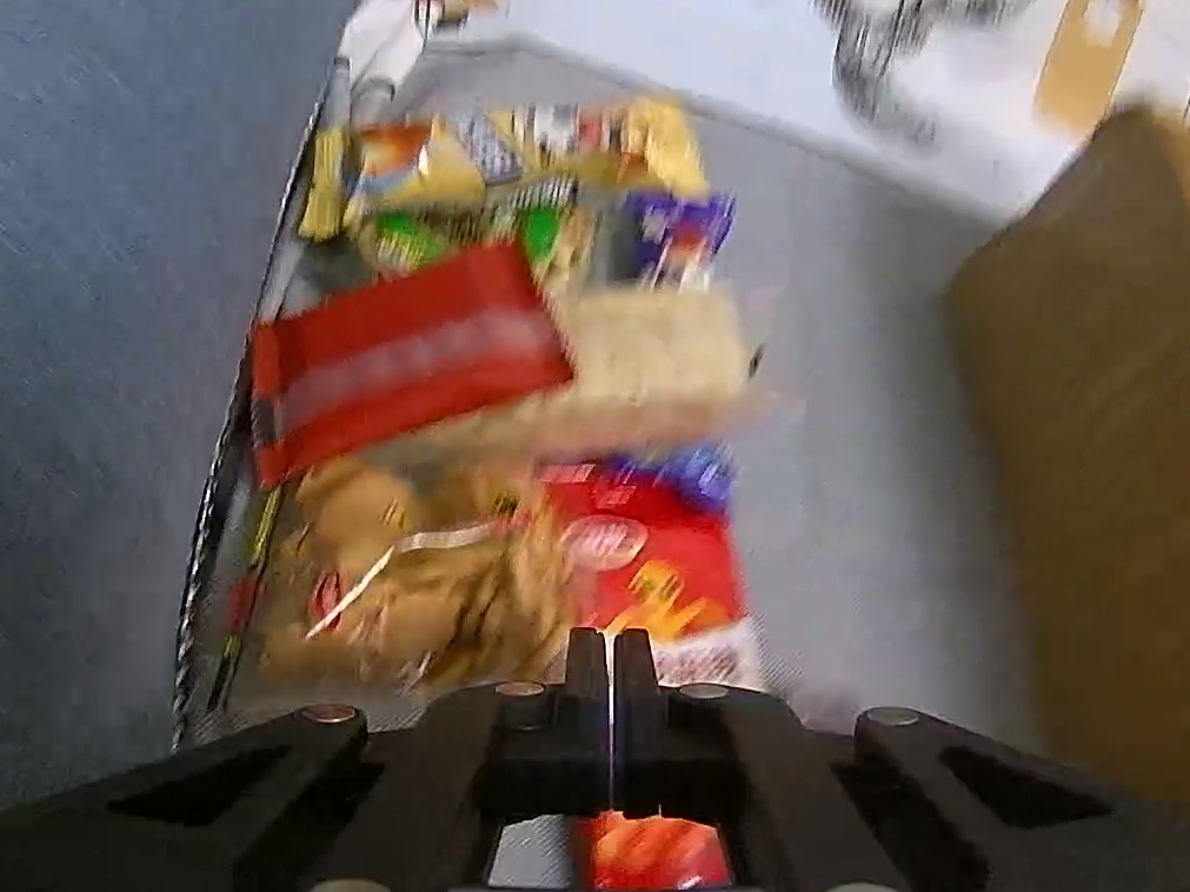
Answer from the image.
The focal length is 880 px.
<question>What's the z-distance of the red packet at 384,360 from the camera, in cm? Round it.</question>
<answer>approximately 21 cm</answer>
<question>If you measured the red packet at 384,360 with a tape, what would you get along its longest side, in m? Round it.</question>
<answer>approximately 0.08 m</answer>
